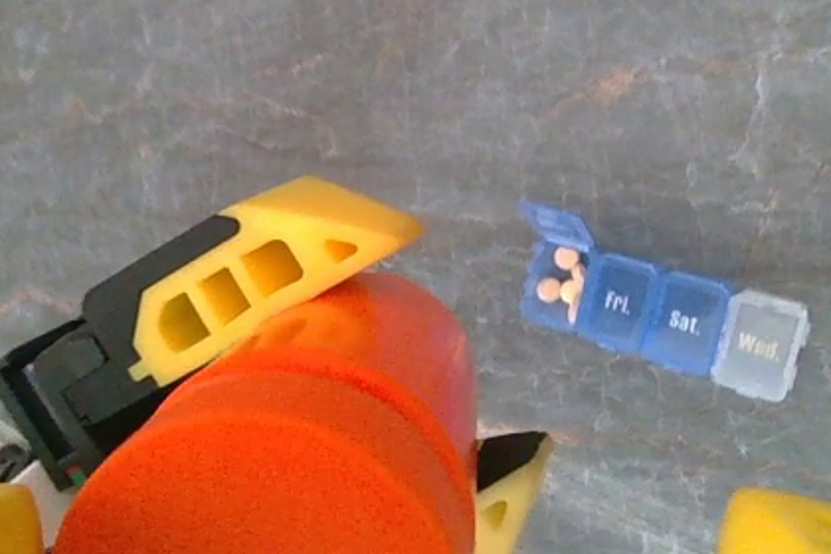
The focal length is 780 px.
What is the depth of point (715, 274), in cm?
33.2
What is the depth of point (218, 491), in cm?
8.4
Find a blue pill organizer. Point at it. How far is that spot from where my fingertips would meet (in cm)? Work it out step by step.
Where the fingertips would meet: pixel (383, 525), depth ~ 9.3 cm
Blue pill organizer: pixel (685, 321), depth ~ 31.8 cm
Ahead = object depth - fingertip depth = 31.8 - 9.3 = 22.5 cm
Right of the fingertips ~ 12.6 cm
Down from the fingertips ~ 0.1 cm
Straight-line distance = sqrt(ahead**2 + right**2 + down**2) = sqrt(22.5**2 + 12.6**2 + 0.1**2) = 25.8 cm
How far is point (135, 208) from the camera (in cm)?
52.1
